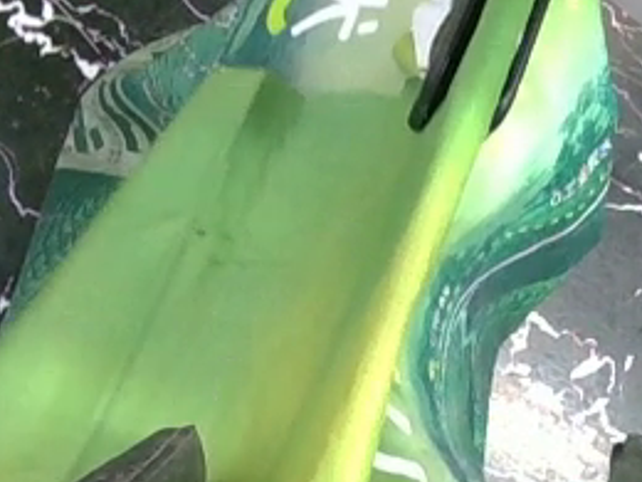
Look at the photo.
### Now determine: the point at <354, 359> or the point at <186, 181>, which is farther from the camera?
point at <186, 181>

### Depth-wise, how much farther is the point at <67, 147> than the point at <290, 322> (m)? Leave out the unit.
0.126

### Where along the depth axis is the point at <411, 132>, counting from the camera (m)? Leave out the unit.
0.177

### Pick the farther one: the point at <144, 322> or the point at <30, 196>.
point at <30, 196>

